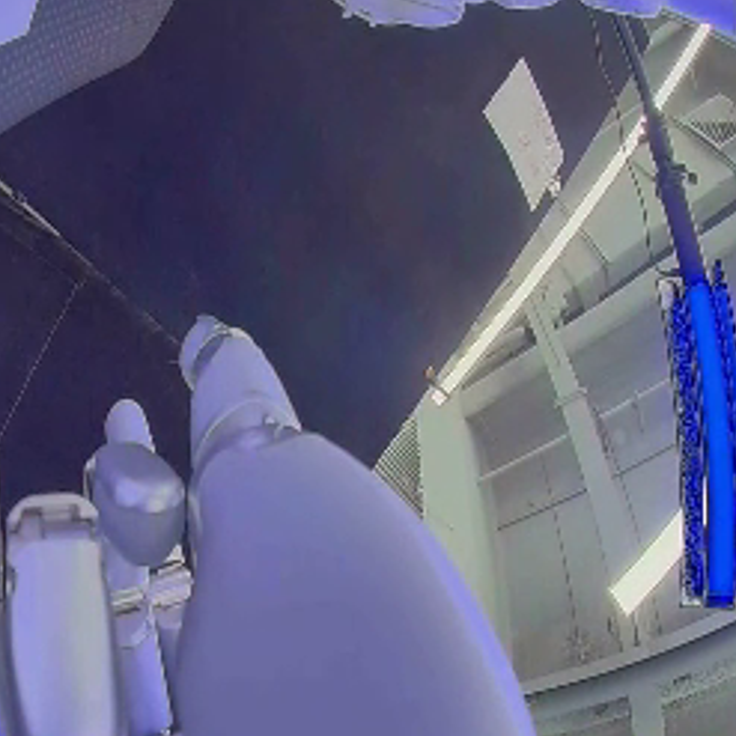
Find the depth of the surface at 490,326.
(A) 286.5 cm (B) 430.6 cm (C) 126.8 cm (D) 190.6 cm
A

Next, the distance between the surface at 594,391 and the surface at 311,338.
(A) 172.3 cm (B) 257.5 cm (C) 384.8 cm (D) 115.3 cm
B

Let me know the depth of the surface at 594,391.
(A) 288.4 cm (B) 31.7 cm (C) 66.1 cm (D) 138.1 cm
A

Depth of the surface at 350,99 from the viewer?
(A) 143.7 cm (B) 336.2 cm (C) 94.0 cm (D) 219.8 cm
C

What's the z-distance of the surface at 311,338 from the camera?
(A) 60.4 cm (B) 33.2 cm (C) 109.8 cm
C

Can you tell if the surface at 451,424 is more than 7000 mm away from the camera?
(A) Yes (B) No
B

